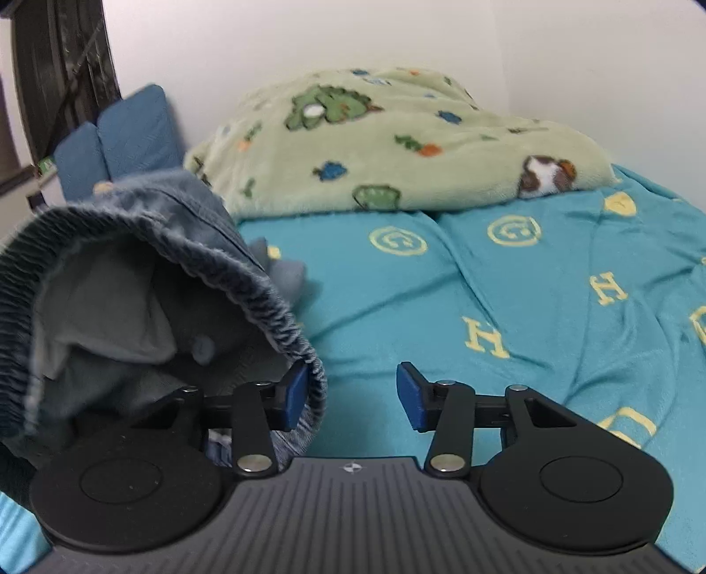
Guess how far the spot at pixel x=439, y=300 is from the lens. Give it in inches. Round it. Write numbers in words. Twelve inches.
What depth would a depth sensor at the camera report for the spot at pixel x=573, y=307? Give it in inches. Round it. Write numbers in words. Ten inches.
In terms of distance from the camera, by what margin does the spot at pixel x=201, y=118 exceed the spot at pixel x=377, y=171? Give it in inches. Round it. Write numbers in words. Twenty inches.
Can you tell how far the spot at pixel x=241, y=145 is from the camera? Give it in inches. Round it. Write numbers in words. Twenty-four inches.
